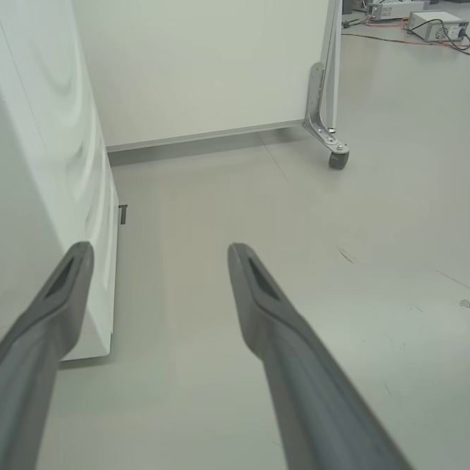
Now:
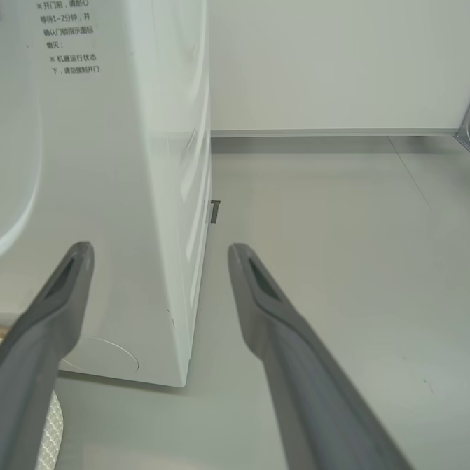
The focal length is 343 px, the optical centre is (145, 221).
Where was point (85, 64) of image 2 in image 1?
out of view
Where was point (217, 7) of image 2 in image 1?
[96, 42]
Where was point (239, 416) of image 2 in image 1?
[156, 368]
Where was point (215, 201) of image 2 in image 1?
[123, 205]
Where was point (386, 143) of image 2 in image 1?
[256, 137]
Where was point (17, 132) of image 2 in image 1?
out of view
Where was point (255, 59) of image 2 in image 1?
[136, 82]
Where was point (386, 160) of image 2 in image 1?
[257, 151]
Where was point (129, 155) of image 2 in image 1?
[17, 169]
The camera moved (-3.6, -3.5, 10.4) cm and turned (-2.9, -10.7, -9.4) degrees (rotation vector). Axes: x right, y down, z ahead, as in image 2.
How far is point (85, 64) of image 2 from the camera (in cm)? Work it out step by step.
In image 1: out of view, so can't triangulate
Depth by eye ≈ 18.6 cm
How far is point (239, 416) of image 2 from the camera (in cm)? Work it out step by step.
In image 1: (156, 368)
Lens distortion: small
Without the rotation = (156, 368) rotated by (2.9, 10.7, 9.4) degrees = (197, 355)
Disparity in y = 355 - 416 = -61 px
Pixels from centre = 355 - 221 = 134 px
Depth = (focal length * move down - pixels from centre * move ahead) / disparity = (343 * (-3.5) - 134 * 10.4) / (-61) = (-1200.5 - 1393.6) / (-61) = -2594.1 / (-61) = 42.5 cm
